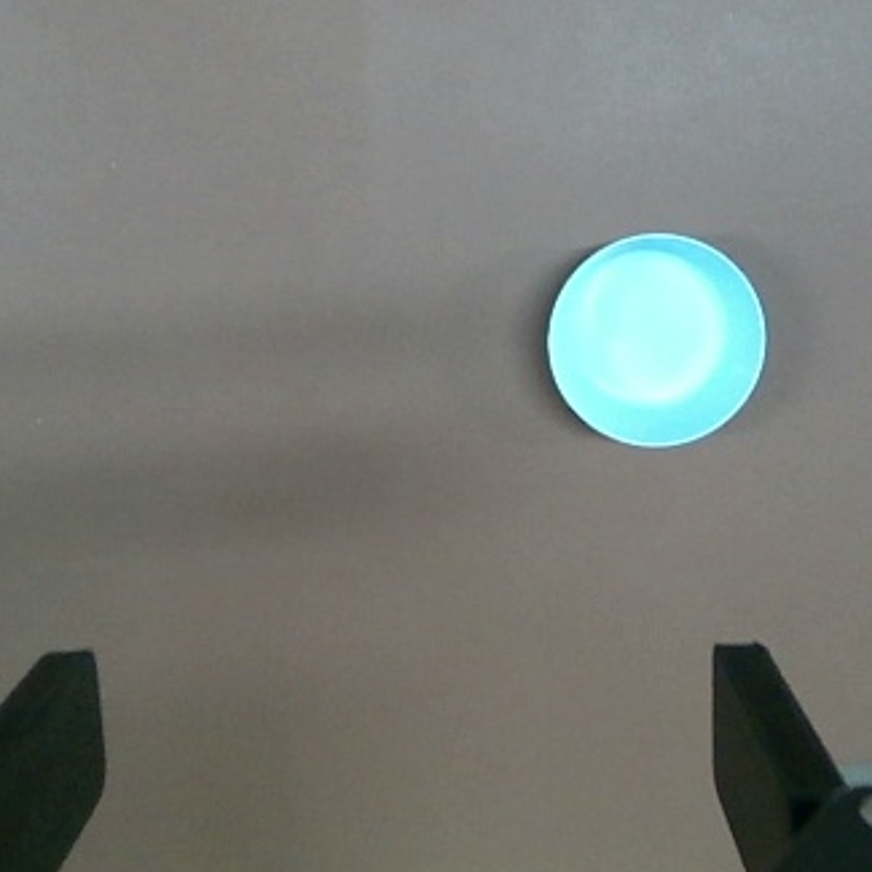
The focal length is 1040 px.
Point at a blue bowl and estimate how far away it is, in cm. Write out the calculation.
Position in the image: (658, 334)
Endpoints: (580, 417), (734, 263)
Span in the image = √((734 − 580)² + (417 − 263)²) = 218 px
Real span ≈ 12.3 cm
Distance = focal length × real span ÷ span in the image = 1040 × 12.3 ÷ 218 = 58.7 cm
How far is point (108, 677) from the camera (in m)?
0.651
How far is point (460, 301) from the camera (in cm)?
61.6
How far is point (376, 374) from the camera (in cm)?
62.3
